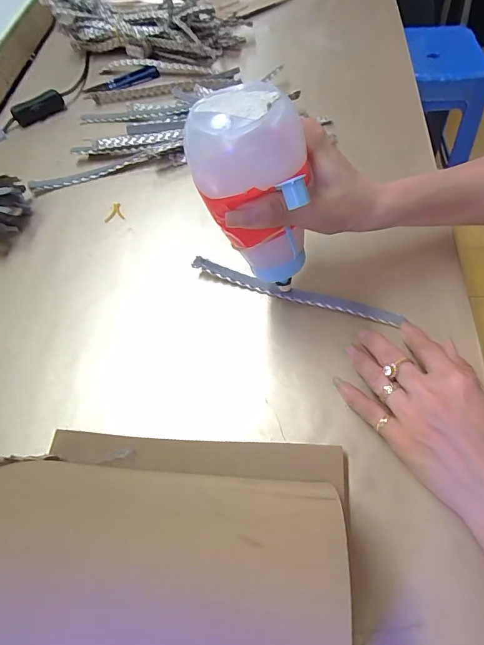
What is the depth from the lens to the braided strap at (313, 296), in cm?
33.9
